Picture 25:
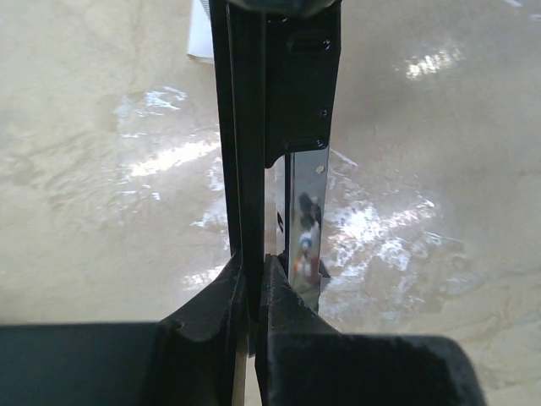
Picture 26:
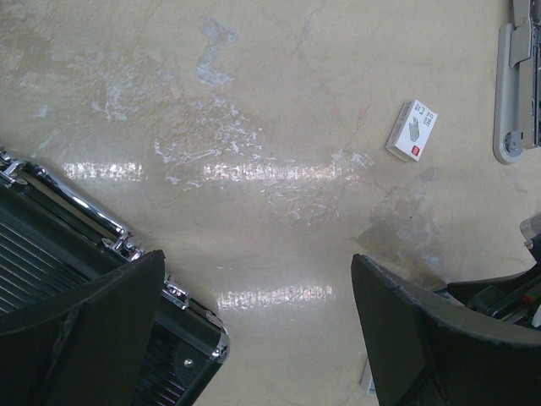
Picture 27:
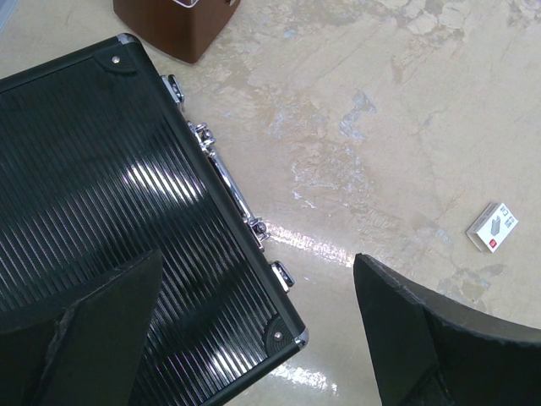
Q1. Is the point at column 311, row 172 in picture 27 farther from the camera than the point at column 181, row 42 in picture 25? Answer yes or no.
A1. Yes.

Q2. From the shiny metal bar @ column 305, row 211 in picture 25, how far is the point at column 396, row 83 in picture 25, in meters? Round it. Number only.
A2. 0.10

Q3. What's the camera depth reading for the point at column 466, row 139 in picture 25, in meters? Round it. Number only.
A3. 0.18

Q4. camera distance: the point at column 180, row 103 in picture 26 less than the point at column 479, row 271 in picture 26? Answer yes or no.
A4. Yes.

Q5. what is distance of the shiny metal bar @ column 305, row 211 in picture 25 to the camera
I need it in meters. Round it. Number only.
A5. 0.13

